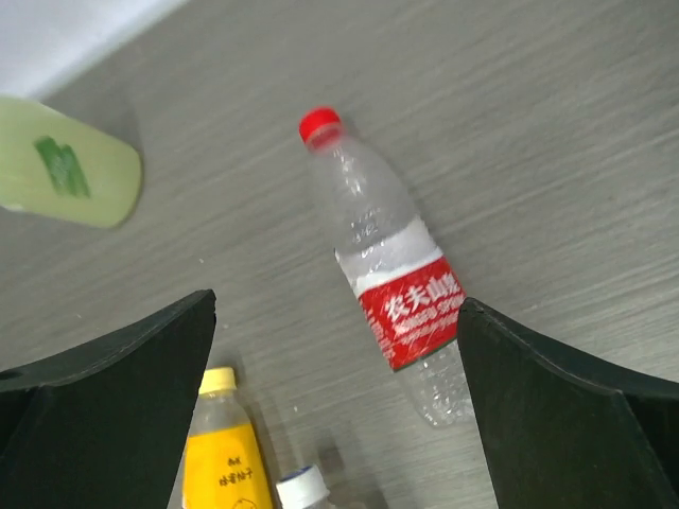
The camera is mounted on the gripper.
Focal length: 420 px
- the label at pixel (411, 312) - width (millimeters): 60
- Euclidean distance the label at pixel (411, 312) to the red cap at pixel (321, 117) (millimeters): 156
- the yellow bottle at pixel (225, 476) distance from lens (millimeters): 282
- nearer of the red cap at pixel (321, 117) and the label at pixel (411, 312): label
